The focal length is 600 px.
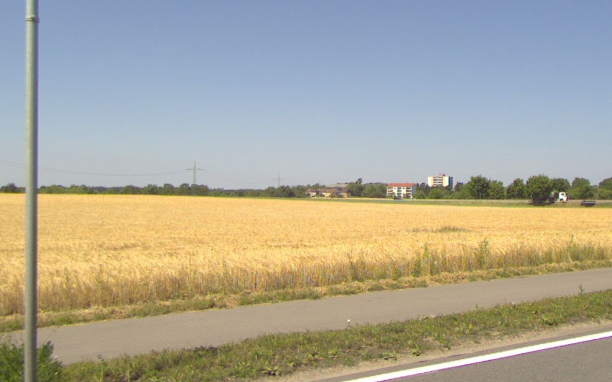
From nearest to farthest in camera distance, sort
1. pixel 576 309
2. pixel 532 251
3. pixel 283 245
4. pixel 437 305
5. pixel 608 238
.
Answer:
pixel 576 309 < pixel 437 305 < pixel 283 245 < pixel 532 251 < pixel 608 238

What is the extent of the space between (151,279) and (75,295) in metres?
1.45

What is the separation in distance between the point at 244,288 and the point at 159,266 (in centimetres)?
174

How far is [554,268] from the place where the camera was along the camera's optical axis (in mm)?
16080

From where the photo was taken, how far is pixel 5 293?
10690mm

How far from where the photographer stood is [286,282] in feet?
43.6

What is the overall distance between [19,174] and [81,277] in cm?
768

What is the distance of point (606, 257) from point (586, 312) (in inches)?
499

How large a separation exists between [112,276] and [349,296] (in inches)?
179

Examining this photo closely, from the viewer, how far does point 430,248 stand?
52.6ft

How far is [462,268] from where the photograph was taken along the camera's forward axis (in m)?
15.5

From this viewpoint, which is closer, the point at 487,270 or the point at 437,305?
the point at 437,305

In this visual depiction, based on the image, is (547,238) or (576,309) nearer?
(576,309)

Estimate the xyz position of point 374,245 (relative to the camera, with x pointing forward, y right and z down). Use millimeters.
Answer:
(15413, 1749, 1345)

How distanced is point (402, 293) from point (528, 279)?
3.79m

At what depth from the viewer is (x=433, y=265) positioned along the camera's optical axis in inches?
620

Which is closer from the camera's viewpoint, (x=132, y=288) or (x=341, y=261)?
(x=132, y=288)

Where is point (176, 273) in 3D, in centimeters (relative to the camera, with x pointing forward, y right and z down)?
(1215, -260, 159)

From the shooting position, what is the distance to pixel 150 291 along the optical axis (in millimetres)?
11809

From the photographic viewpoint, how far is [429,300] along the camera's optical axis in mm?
11043

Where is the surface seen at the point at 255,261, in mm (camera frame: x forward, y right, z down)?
(13219, -1101, 1488)

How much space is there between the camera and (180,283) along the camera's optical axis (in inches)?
483

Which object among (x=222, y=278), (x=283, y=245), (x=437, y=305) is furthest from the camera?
(x=283, y=245)
